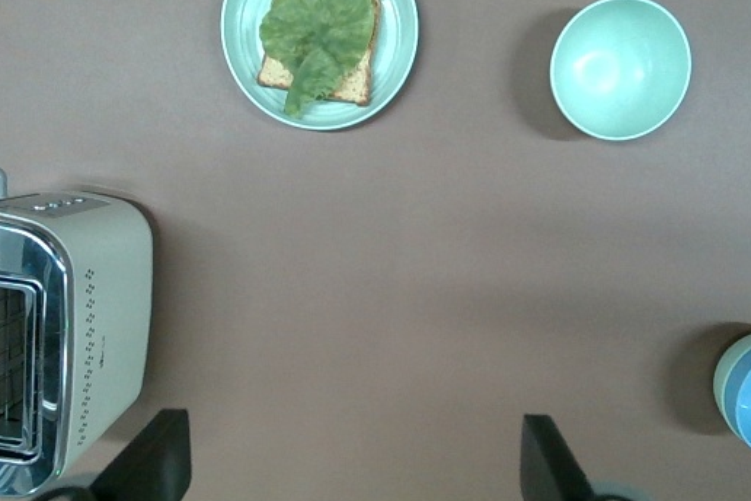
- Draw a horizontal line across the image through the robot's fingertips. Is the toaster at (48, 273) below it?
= no
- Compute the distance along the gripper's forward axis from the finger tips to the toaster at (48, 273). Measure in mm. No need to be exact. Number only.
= 291
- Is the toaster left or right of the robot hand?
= left
